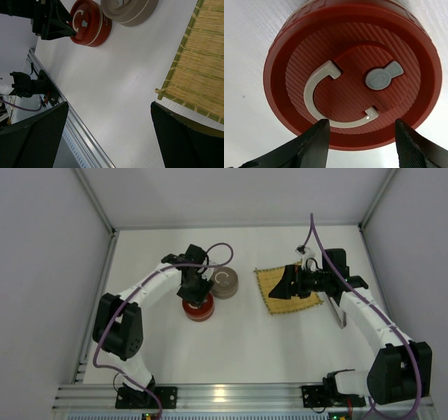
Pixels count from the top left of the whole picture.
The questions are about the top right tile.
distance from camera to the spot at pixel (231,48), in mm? 203 millimetres.
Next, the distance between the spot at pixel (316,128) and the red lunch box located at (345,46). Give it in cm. 5.1 centimetres.
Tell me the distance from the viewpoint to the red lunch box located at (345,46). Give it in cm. 13.0 centimetres.
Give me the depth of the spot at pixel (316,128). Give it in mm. 121 millimetres.
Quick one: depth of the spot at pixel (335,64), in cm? 13.4 centimetres.
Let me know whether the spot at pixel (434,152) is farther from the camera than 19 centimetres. Nope.
